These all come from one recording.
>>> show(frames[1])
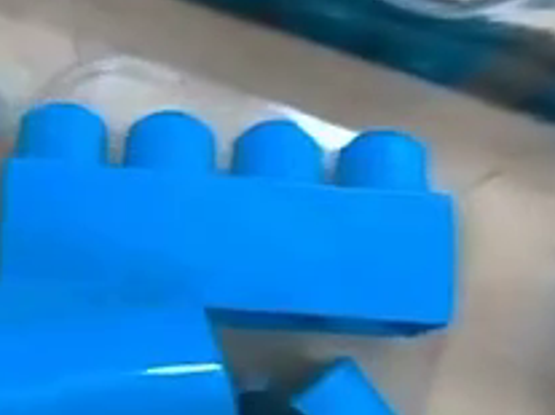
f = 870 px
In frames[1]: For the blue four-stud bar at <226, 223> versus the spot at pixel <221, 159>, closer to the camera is the blue four-stud bar at <226, 223>.
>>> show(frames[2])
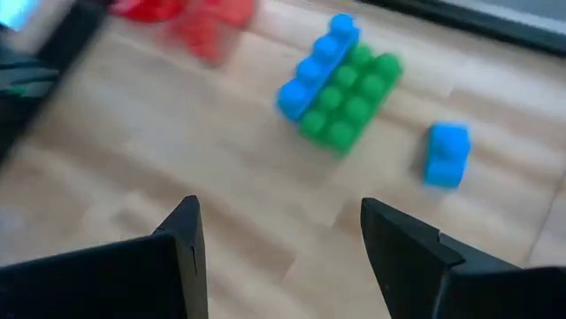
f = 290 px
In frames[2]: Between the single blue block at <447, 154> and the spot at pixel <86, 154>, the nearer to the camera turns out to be the single blue block at <447, 154>.
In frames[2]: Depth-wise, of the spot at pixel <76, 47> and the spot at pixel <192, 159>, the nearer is the spot at pixel <192, 159>.
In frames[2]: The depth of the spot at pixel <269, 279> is 31cm.
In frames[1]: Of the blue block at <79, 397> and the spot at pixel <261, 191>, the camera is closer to the blue block at <79, 397>.
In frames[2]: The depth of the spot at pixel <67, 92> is 45cm.
